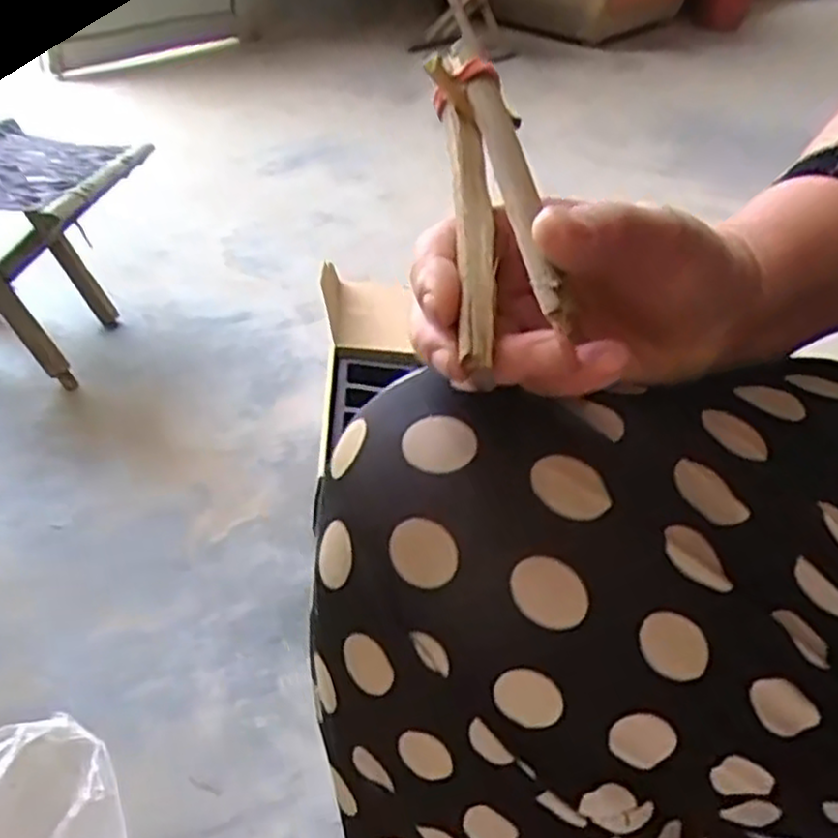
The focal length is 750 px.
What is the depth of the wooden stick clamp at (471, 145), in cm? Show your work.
Edge pixels: (454, 46), (492, 367)
Actual span ≈ 11.0 cm
Span in the image = √((492 - 454)² + (367 - 46)²) = 323 px
Depth = focal length · actual span / span in the image = 750 · 11.0 / 323 = 25.5 cm
